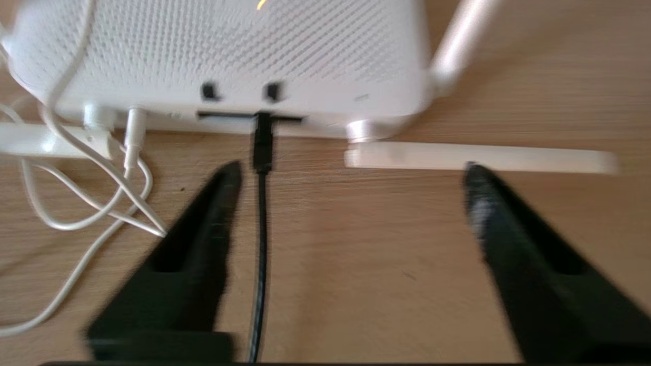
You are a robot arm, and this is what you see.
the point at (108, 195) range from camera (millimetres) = 189
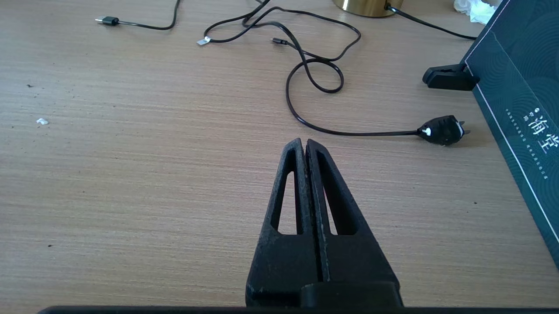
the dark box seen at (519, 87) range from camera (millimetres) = 278
